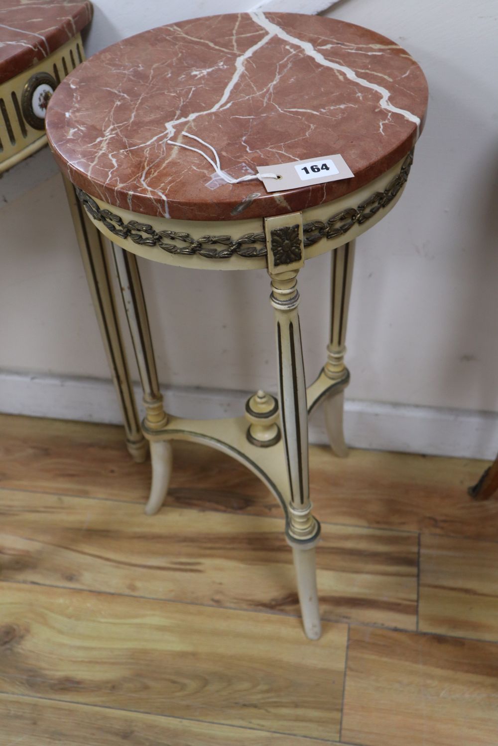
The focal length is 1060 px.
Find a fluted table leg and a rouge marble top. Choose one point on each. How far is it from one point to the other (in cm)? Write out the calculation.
Fluted table leg: pixel (294, 407), depth ≈ 120.8 cm
Rouge marble top: pixel (234, 111), depth ≈ 111.5 cm
Offset in the image plane ≈ 32.1 cm
Depth offset = 120.8 − 111.5 = 9.3 cm
Straight-line distance = √(offset in the image plane² + depth offset²) = √(32.1² + 9.3²) = 33.4 cm
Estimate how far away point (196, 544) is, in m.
1.58
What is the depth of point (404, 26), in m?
1.28
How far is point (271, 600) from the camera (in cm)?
149.1
